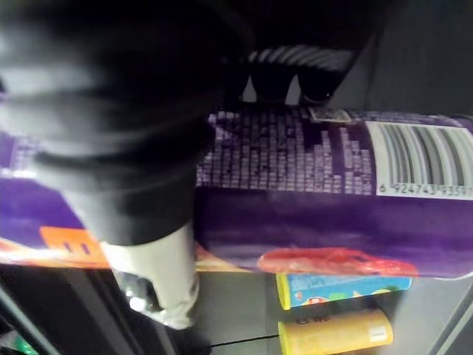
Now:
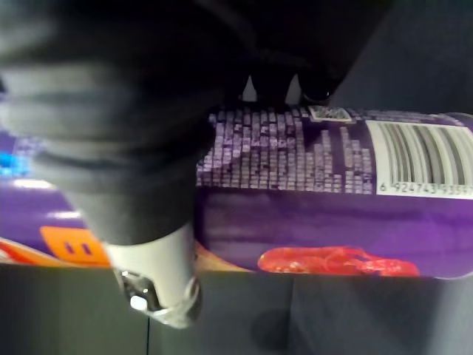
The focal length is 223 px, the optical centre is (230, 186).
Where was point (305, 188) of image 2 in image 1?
moved
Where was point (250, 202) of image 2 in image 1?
moved
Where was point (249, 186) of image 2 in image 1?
moved
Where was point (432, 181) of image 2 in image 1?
moved
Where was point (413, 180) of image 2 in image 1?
moved
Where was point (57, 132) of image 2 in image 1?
on the gripper
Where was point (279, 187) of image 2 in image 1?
moved
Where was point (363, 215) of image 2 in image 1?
moved
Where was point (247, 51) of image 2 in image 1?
on the gripper
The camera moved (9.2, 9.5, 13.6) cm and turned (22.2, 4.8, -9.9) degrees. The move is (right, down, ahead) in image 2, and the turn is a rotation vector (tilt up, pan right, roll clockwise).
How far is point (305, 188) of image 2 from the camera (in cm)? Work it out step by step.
Same point in image 1: it moved, so can't triangulate
Depth by eye ≈ 7.5 cm
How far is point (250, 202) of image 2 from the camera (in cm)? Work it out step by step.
Same point in image 1: it moved, so can't triangulate
Depth by eye ≈ 7.5 cm
